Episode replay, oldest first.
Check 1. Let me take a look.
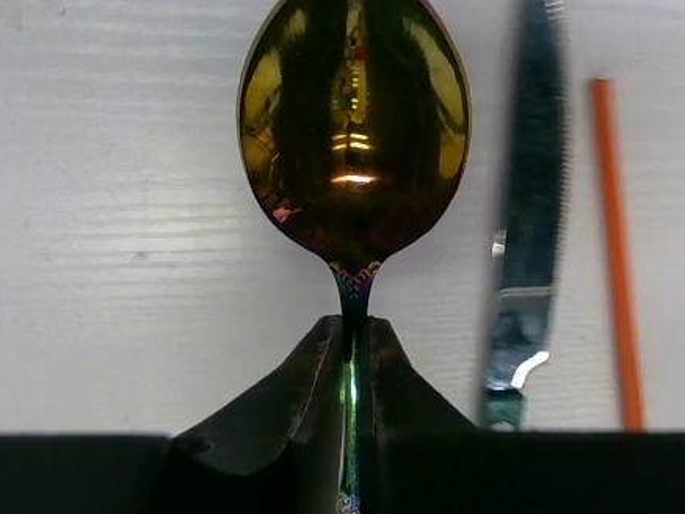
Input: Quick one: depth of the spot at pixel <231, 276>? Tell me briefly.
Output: Close to 16.1 centimeters.
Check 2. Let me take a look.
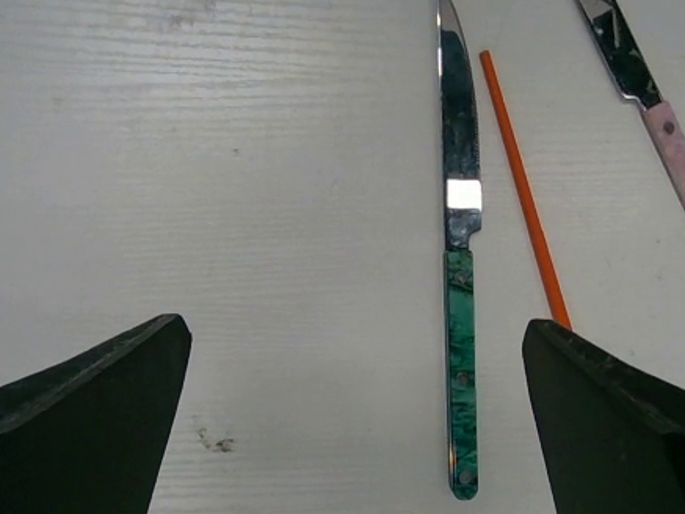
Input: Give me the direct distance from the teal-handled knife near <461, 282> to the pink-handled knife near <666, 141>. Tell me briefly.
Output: Roughly 11.7 centimeters in a straight line.
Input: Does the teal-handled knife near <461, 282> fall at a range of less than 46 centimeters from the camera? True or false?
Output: True
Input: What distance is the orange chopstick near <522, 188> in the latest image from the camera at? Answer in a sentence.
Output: The camera is 27.6 centimeters from the orange chopstick near <522, 188> in the latest image.
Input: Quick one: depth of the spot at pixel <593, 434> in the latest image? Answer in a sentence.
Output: I'd estimate 10.3 centimeters.
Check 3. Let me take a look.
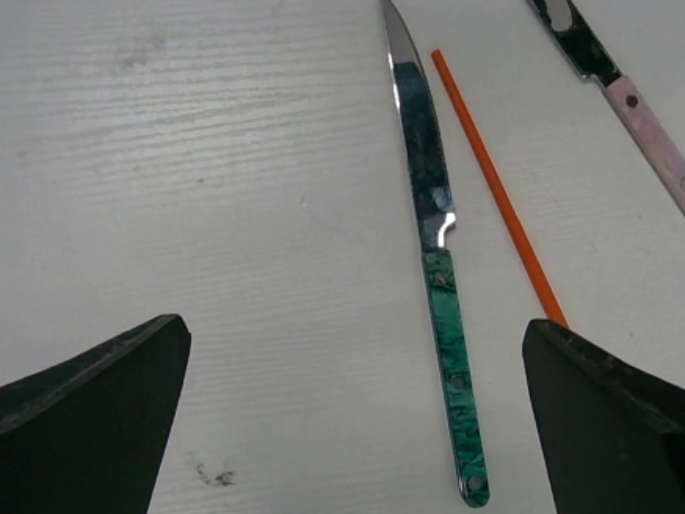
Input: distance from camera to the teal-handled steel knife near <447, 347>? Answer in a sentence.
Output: Its depth is about 26.8 centimeters.
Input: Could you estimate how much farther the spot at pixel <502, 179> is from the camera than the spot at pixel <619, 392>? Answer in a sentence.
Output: The gap is 18.4 centimeters.
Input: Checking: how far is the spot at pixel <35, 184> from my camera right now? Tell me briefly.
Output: Roughly 26.8 centimeters.
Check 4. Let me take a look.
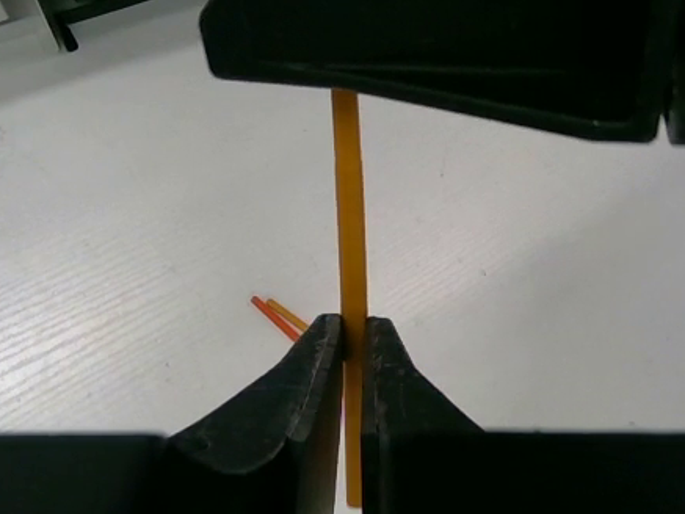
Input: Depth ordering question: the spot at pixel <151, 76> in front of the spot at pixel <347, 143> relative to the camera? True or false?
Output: False
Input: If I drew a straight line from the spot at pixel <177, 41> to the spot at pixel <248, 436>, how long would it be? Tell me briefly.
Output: 36.0 centimeters or so.
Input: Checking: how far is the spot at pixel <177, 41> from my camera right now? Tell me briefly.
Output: Depth: 38.8 centimeters.
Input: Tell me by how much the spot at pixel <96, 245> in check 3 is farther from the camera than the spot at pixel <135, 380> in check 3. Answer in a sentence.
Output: My estimate is 14.7 centimeters.
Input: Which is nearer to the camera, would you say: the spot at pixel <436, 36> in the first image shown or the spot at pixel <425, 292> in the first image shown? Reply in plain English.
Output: The spot at pixel <436, 36> in the first image shown, I think.
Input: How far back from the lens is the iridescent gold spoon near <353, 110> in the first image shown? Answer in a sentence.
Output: The iridescent gold spoon near <353, 110> in the first image shown sits about 11.2 centimeters away.
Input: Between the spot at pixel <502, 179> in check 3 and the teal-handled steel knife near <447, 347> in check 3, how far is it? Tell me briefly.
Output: approx 8.0 centimeters
